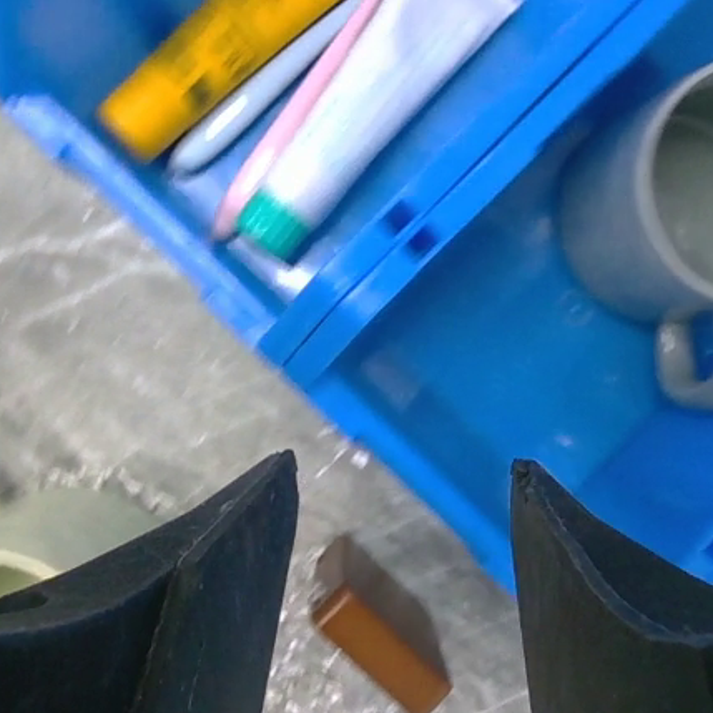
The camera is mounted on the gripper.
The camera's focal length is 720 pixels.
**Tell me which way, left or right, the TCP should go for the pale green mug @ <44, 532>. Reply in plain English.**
I'd say left.

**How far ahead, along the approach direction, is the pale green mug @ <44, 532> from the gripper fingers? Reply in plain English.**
1.7 inches from the fingertips.

